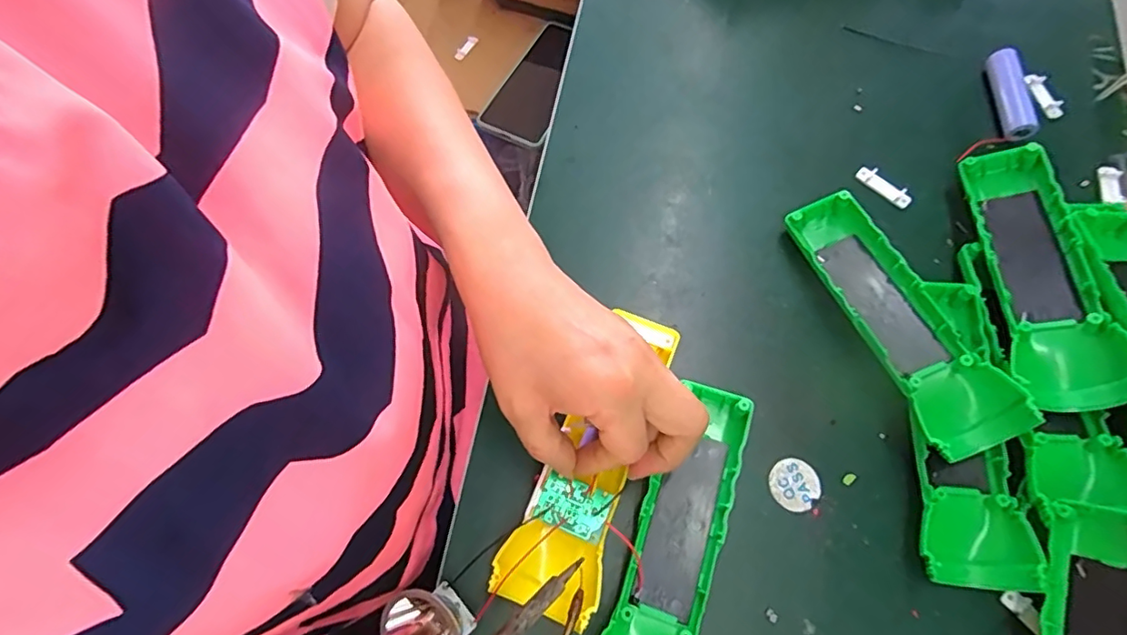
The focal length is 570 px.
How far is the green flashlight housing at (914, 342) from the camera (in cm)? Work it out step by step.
Opposite edges: (829, 195), (997, 445)
Physical span ≈ 17.1 cm
Apparent span = √((997 - 829)² + (445 - 195)²) = 301 px
Distance = focal length · physical span / apparent span = 570 · 17.1 / 301 = 32.4 cm
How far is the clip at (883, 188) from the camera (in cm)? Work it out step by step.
Opposite edges: (858, 169), (910, 204)
Physical span ≈ 4.1 cm
Apparent span = √((910 - 858)² + (204 - 169)²) = 63 px
Distance = focal length · physical span / apparent span = 570 · 4.1 / 63 = 37.1 cm
